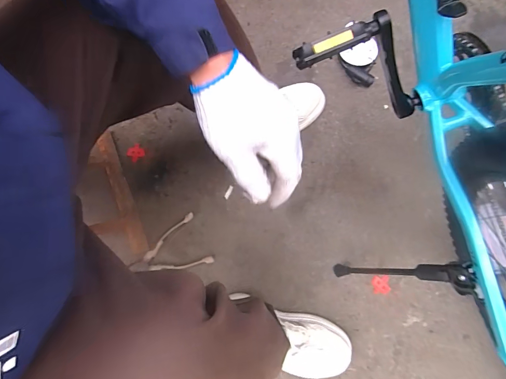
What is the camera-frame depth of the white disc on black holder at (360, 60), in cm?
86.7
